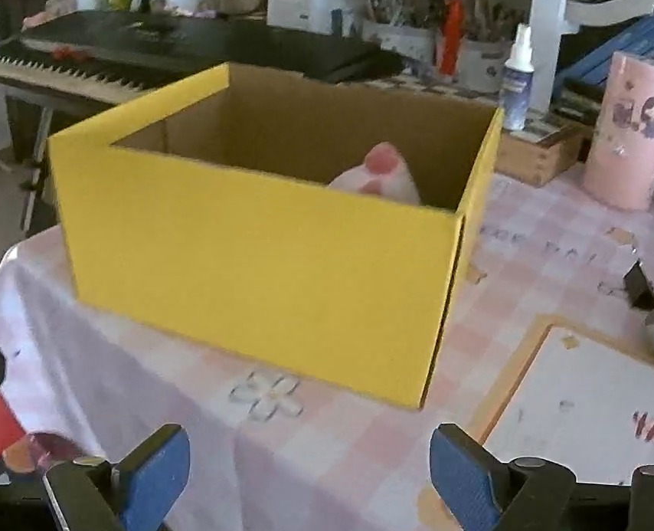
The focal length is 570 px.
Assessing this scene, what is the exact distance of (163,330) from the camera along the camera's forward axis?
338 millimetres

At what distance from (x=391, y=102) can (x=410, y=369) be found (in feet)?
0.745

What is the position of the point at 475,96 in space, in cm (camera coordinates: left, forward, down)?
(-19.1, 69.9, -21.8)

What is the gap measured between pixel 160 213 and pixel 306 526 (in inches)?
7.02

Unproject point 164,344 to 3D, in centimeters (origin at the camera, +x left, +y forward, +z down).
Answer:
(9.7, 32.9, 4.6)

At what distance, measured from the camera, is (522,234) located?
479 mm

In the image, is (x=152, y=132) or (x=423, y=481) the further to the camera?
(x=152, y=132)

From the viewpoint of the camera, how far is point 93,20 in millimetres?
1114

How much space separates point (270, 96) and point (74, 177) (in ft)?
0.676

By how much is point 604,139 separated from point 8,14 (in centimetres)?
236.3

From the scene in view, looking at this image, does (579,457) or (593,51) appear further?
(593,51)

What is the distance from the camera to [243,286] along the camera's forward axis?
0.294 metres

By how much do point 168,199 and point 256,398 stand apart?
11.4cm

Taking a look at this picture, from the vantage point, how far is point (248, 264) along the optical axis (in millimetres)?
286

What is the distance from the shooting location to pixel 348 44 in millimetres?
819

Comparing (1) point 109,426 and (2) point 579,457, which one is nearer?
(2) point 579,457

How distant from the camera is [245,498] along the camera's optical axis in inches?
11.74

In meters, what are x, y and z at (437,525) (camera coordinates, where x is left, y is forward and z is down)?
(-0.051, 0.236, 0.116)

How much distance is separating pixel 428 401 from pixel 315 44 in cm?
67.3

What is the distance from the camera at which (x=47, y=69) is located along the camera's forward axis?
90.5 cm

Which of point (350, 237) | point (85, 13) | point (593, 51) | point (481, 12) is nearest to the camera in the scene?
point (350, 237)

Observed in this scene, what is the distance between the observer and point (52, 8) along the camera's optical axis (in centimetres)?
166.7

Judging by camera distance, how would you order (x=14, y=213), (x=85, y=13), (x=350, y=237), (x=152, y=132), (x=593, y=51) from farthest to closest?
(x=14, y=213) → (x=85, y=13) → (x=593, y=51) → (x=152, y=132) → (x=350, y=237)
